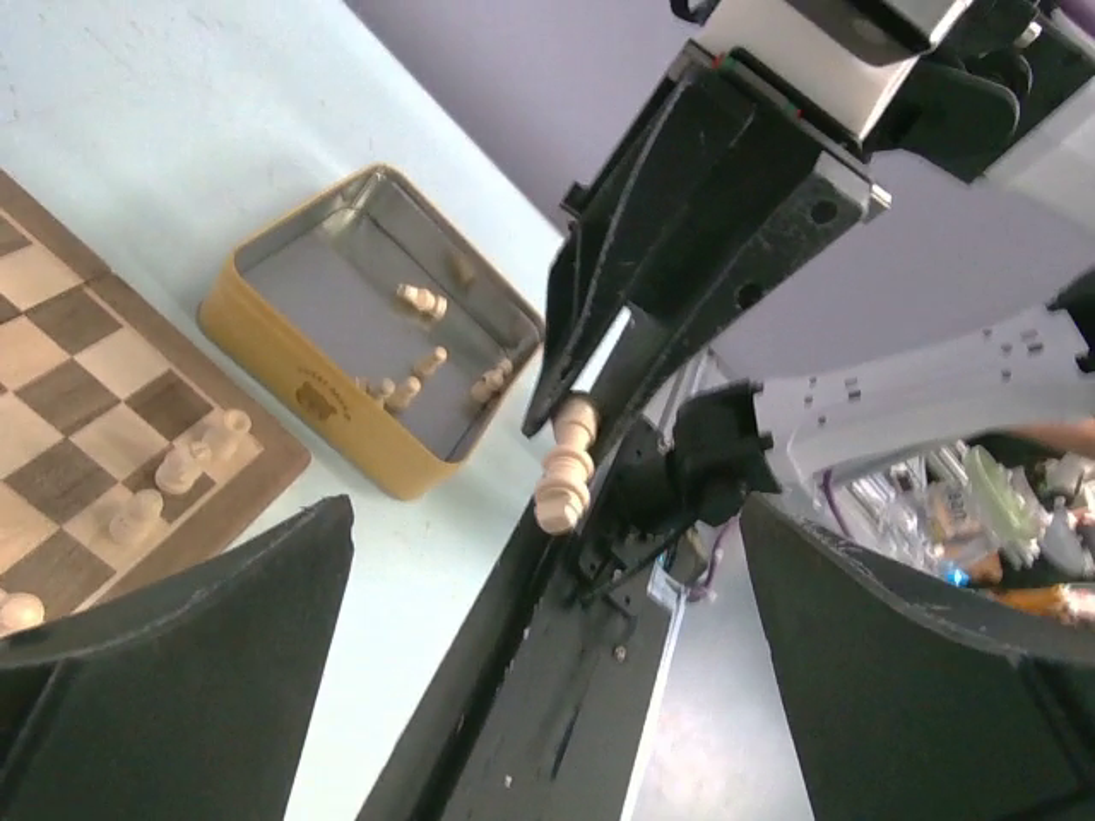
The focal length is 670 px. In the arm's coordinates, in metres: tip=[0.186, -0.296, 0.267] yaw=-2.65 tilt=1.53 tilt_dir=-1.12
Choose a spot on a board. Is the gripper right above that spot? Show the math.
Board: at (105, 385)
Where the gripper would land: (199, 706)
Offset right in the image ≈ -0.090 m
Offset up in the image ≈ 0.129 m
Image right, in the arm's axes = (cos(yaw), sin(yaw)) = (cos(-2.65), sin(-2.65)) = (-0.882, -0.472)
Image up, in the arm's axes = (-sin(yaw), cos(yaw)) = (0.472, -0.882)
Move = offset right × image right + offset up × image up = -0.090 × (-0.882, -0.472) + 0.129 × (0.472, -0.882) = (0.140, -0.071) m
Goal = tip + move = (0.186, -0.296) + (0.140, -0.071) = (0.326, -0.367) m
Distance to move = √(0.140² + (-0.071)²) = 0.157 m
Lined up (within 0.02 m)? 0.157 ≥ 0.02, so no
